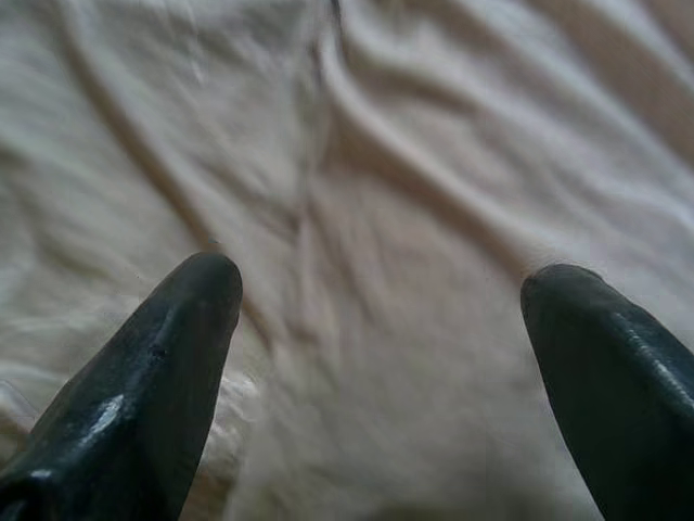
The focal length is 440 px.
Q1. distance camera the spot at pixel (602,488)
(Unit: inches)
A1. 2.8

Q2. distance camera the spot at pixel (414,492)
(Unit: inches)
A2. 5.3

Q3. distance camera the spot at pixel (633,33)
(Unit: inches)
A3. 7.2

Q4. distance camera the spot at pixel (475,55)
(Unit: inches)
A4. 6.9

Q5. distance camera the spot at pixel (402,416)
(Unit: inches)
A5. 5.6

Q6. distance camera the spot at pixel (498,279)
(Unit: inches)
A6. 5.7

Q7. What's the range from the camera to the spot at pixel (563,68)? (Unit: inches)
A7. 6.9

